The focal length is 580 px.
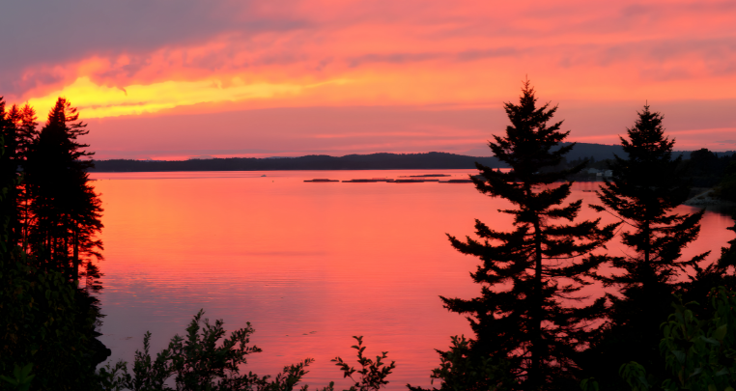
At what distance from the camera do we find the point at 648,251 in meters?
44.5

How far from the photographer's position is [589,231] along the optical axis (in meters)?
42.5

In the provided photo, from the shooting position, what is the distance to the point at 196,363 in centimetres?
1081

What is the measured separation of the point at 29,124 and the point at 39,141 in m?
11.3

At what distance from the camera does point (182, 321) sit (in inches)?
2718

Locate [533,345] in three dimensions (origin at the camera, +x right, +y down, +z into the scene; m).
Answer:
(11.50, 10.39, 40.29)

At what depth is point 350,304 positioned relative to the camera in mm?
78165

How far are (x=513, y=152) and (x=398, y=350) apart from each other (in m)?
27.1

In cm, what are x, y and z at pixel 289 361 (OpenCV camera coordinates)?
(-759, 1604, 5623)

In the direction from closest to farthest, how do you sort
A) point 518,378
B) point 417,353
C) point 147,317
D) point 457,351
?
point 457,351 < point 518,378 < point 417,353 < point 147,317

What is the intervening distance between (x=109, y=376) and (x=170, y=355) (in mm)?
1433

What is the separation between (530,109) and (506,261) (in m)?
11.3

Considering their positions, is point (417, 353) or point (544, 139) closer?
point (544, 139)

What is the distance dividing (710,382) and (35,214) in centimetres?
6953

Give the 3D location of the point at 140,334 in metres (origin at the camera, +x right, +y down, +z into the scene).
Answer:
(-24.85, 15.20, 63.74)

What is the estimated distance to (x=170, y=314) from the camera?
72.4 m

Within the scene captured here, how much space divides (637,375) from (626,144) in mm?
45995

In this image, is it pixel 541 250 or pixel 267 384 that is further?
pixel 541 250

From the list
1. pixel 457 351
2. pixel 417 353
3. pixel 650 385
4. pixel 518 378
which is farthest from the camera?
pixel 417 353

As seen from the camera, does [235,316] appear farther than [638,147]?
Yes

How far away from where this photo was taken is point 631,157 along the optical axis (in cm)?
4699

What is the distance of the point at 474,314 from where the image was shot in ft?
159

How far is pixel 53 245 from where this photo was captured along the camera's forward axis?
65.0 metres
